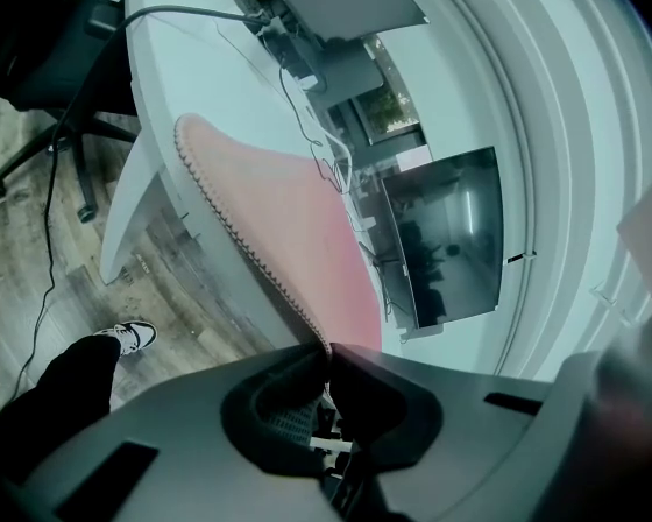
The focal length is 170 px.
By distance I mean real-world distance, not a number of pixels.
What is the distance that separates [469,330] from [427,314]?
969mm

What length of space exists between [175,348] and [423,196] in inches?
42.30

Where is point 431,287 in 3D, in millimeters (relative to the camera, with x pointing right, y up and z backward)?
(387, -97, -591)

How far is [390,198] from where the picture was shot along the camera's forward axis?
485 millimetres

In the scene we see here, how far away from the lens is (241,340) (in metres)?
0.886

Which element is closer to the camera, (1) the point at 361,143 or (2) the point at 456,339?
(1) the point at 361,143

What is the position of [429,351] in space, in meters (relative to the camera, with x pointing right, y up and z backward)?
(0.895, -0.790, -1.319)

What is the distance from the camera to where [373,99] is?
27.51 inches

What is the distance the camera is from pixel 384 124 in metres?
0.744

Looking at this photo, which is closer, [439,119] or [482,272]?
[482,272]

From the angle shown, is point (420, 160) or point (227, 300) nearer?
point (420, 160)

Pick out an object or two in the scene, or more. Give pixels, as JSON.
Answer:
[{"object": "mat", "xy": [292, 214]}]

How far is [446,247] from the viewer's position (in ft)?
1.671

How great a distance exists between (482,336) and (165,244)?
2251 millimetres

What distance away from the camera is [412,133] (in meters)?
0.723

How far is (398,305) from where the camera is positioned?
31.59 inches

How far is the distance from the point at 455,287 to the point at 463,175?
1.283ft

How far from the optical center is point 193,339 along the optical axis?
653mm
